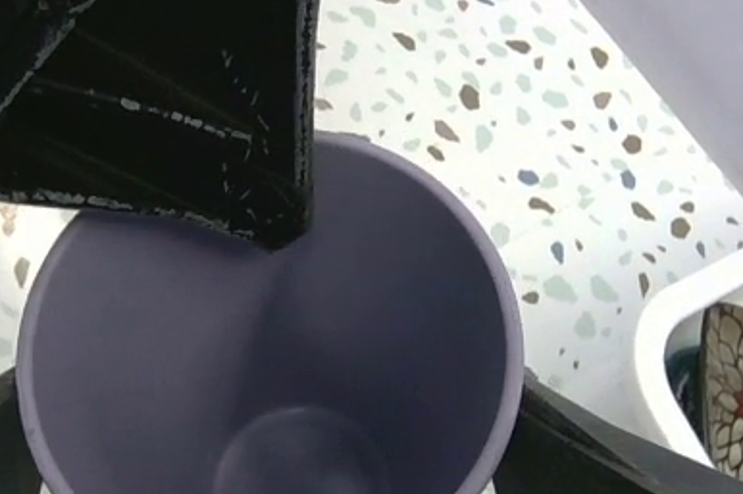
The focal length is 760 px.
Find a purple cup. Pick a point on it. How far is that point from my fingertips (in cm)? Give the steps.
Where the fingertips would meet: at (266, 379), depth ≈ 14.9 cm
Purple cup: at (264, 425), depth ≈ 20.3 cm
Forward = object depth - fingertip depth = 20.3 - 14.9 = 5.4 cm
Right of the fingertips ≈ -0.1 cm
Down from the fingertips ≈ 1.9 cm
Distance = sqrt(forward^2 + right^2 + down^2) = sqrt(5.4^2 + (-0.1)^2 + 1.9^2) = 5.7 cm
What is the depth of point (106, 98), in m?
0.116
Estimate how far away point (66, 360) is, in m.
0.137
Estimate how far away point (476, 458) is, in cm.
12.0
